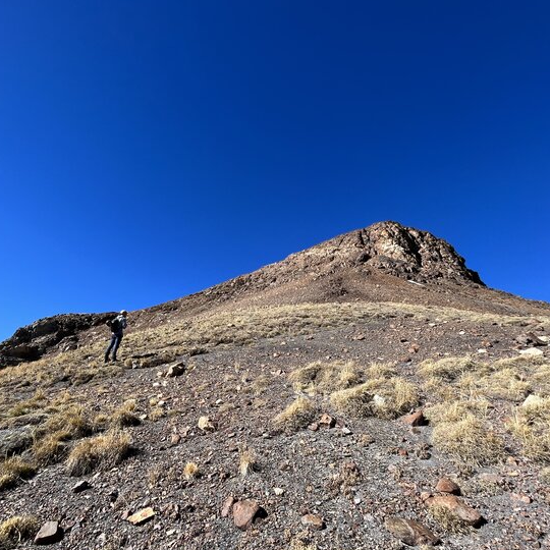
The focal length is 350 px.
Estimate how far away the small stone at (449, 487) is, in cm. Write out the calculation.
Edges: (435, 484), (460, 488)
Real size ≈ 36.6 cm
Size in the image = √((460 − 435)² + (488 − 484)²) = 25 px
Depth = focal length × real size ÷ size in the image = 350 × 36.6 ÷ 25 = 512.4 cm
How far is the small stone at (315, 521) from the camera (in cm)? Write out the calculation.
Edges: (301, 519), (325, 524)
Real size ≈ 34.8 cm
Size in the image = √((325 − 301)² + (524 − 519)²) = 25 px
Depth = focal length × real size ÷ size in the image = 350 × 34.8 ÷ 25 = 487.2 cm
